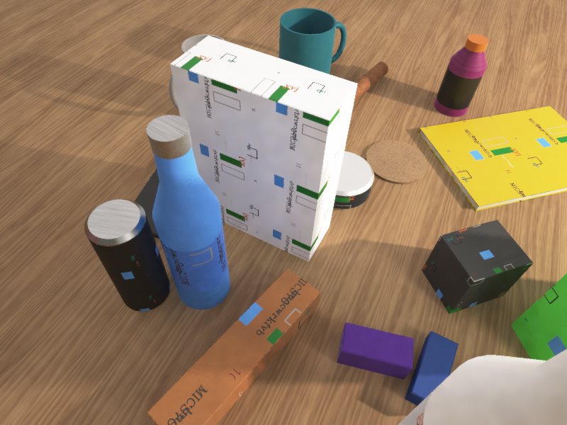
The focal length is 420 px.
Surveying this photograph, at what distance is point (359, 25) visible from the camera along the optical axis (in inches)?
34.91

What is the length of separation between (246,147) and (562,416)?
32.2 centimetres

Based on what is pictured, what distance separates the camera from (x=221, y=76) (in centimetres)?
37.3

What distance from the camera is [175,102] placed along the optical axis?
615 millimetres

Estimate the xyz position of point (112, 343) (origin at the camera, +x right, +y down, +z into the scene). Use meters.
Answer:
(-0.179, 0.137, 0.433)

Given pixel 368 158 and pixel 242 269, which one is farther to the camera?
pixel 368 158

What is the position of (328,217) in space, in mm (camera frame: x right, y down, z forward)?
(55, 7, 508)

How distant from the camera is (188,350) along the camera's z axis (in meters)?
0.431

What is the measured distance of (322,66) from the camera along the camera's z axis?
0.687 meters

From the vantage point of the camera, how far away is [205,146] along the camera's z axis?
44.5 cm

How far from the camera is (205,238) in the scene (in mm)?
367

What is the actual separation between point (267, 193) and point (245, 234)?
0.098 metres

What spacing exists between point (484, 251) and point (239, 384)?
282 mm

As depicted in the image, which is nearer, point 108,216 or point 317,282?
point 108,216

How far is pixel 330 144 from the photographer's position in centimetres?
37.3

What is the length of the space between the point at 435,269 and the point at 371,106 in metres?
0.341
